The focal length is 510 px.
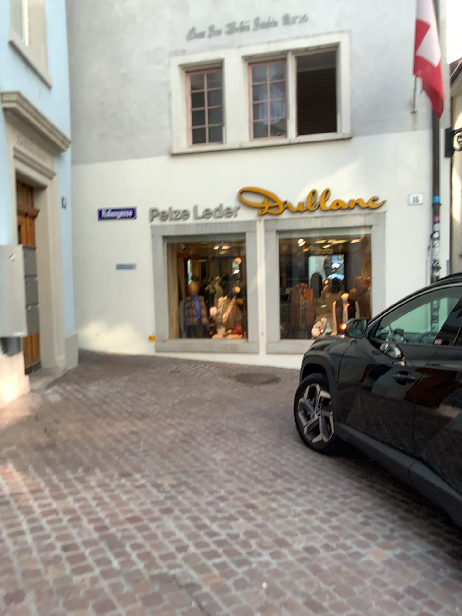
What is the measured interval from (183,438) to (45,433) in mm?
1186

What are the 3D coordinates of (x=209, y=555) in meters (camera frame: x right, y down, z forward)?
(-0.12, 1.28, 2.62)

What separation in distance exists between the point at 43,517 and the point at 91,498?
354mm

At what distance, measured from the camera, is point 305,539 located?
9.50 ft

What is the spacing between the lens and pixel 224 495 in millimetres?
3393

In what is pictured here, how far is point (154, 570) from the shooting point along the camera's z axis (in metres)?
2.45

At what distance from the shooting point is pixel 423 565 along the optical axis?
2.73 meters

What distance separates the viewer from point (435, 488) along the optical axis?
317 centimetres

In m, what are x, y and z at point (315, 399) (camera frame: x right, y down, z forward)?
(0.76, 0.85, 4.64)

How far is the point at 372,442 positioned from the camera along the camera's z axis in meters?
3.48

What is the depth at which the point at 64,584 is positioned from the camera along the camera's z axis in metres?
2.28

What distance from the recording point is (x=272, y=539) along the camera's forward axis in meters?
2.86

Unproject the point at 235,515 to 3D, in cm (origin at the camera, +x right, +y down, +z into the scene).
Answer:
(2, 128, 312)

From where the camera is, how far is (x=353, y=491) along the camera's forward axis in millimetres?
3689
